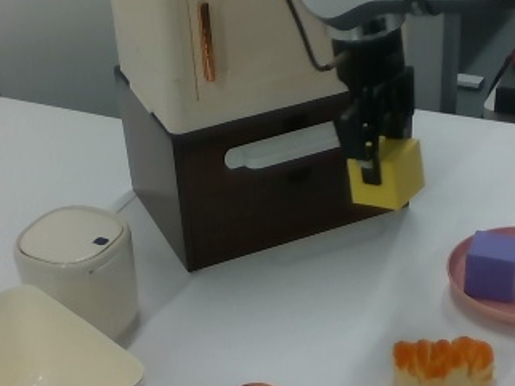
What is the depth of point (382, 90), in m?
1.068
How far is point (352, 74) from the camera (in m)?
1.036
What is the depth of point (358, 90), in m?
1.042
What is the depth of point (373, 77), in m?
1.030
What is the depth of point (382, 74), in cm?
102.9
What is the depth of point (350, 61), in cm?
102.9
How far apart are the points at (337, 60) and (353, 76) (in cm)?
2.6
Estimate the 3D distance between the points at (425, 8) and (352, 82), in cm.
24.3
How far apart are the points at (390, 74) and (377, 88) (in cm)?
3.2
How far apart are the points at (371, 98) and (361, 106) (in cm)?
1.6
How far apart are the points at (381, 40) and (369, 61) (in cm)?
2.4
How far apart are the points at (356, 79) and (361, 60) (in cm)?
2.4
